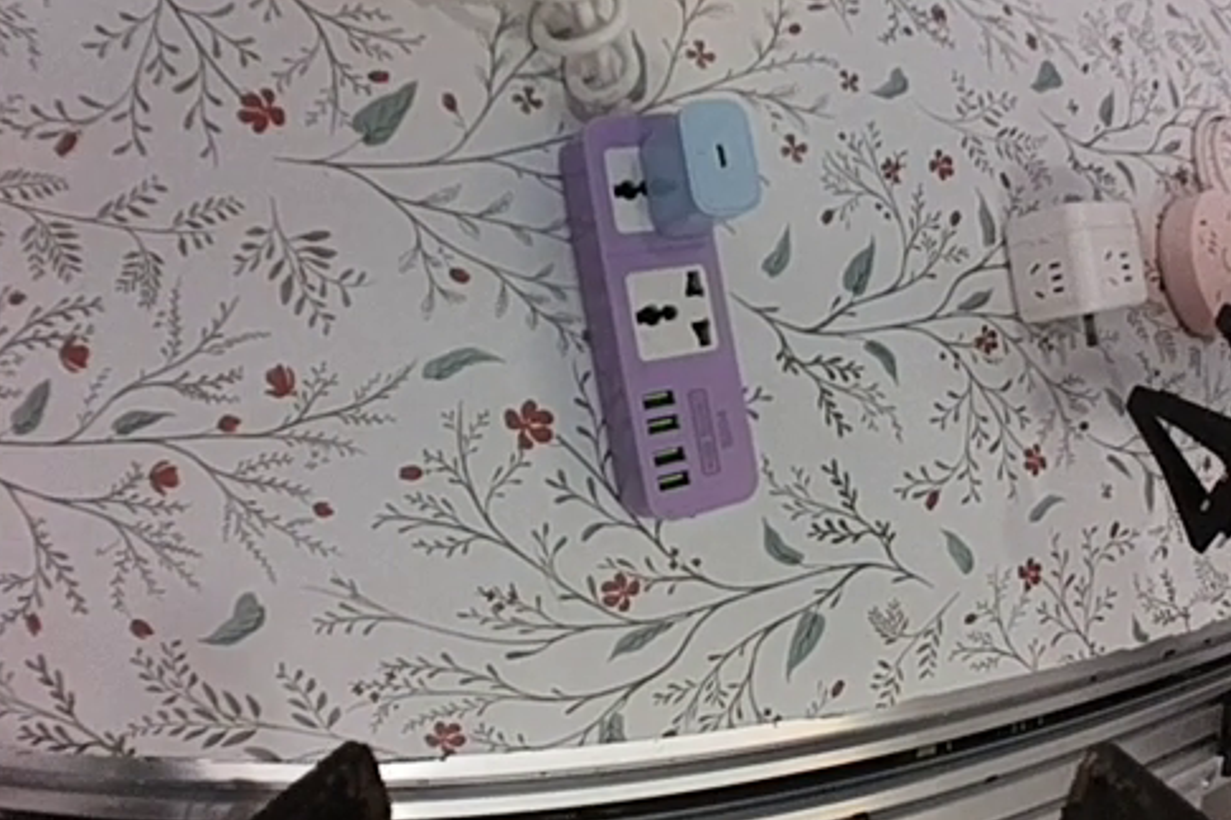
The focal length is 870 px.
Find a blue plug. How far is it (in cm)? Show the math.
Position in the image: (701, 181)
Edges: (688, 105), (710, 225)
Apparent size = sqrt((710 - 688)**2 + (225 - 105)**2) = 122 px
Physical size ~ 4.4 cm
Depth = focal length * physical size / apparent size = 870 * 4.4 / 122 = 31.4 cm
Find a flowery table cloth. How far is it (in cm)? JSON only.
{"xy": [267, 486], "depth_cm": 28.4}
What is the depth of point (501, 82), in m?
0.338
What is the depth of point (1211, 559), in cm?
53.9
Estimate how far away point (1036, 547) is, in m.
0.454
